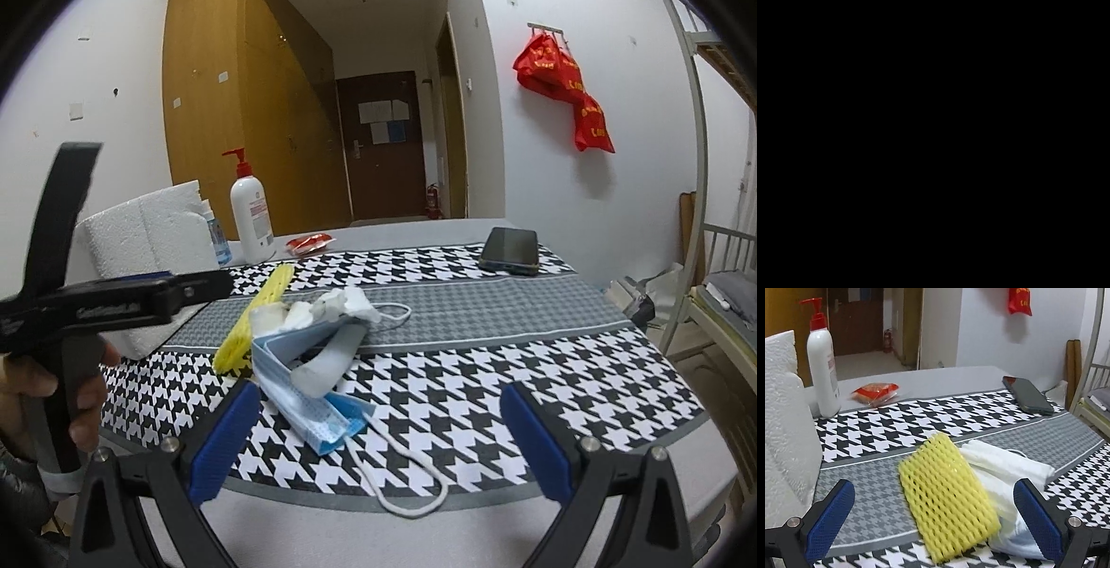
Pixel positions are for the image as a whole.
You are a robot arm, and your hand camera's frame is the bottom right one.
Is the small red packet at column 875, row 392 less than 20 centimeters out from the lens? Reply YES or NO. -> NO
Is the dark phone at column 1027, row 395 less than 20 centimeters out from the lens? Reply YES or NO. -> NO
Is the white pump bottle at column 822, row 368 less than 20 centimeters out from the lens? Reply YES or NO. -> NO
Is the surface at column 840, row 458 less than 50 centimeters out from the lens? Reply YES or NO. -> YES
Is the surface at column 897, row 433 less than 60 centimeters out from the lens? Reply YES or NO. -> YES
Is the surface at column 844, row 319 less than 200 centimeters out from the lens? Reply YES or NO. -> NO
